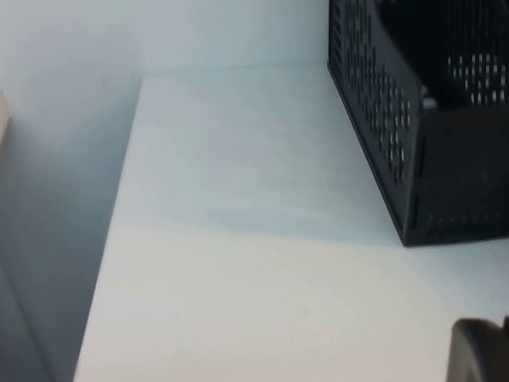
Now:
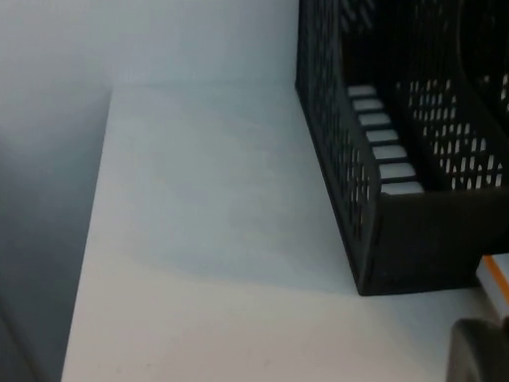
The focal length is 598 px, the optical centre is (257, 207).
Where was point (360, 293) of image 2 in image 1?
[404, 244]
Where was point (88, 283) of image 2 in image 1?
[112, 241]
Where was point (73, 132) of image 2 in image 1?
[103, 126]
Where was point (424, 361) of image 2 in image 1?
[482, 306]
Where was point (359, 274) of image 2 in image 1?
[402, 222]
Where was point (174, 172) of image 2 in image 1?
[202, 143]
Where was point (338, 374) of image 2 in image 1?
[383, 320]
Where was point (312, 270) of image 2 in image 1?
[350, 224]
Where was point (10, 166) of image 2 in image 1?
[41, 164]
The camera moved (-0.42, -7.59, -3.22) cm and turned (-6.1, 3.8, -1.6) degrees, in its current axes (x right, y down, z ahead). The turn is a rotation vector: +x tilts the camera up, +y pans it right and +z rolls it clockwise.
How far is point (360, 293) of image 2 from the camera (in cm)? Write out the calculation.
Match in image 1: (404, 244)
Lens distortion: small
With the camera's turn undone = (404, 244) rotated by (6.1, -3.8, 1.6) degrees = (362, 184)
Shift in y = 184 − 293 = -109 px
Pixels from centre = 184 − 207 = -23 px
Depth = (focal length × move down − pixels from centre × move ahead) / shift = (598 × (-7.59) − (-23) × (-3.22)) / (-109) = (-4538.82 − 74.06) / (-109) = -4612.88 / (-109) = 42.3 cm
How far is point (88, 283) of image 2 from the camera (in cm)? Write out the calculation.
Match in image 1: (112, 241)
Lens distortion: small
With the camera's turn undone = (112, 241) rotated by (6.1, -3.8, 1.6) degrees = (69, 173)
Shift in y = 173 − 283 = -110 px
Pixels from centre = 173 − 207 = -34 px
Depth = (focal length × move down − pixels from centre × move ahead) / shift = (598 × (-7.59) − (-34) × (-3.22)) / (-110) = (-4538.82 − 109.48) / (-110) = -4648.3 / (-110) = 42.3 cm
